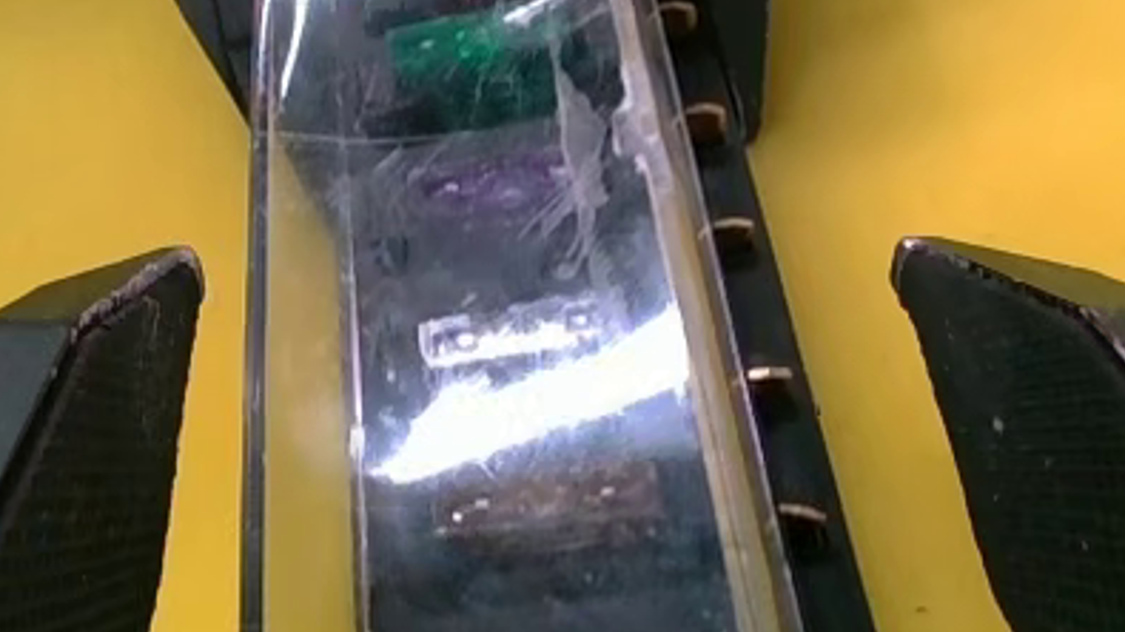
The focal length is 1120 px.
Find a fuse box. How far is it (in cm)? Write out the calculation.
Location: (684, 220)
Edge pixels: (245, 380), (722, 271)
Size in pixels = √((722 − 245)² + (380 − 271)²) = 489 px
Real size ≈ 4.6 cm
Distance = focal length × real size ÷ size in pixels = 1120 × 4.6 ÷ 489 = 10.5 cm
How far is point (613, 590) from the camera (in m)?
0.091
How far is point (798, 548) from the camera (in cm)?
10.8
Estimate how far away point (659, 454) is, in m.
0.095
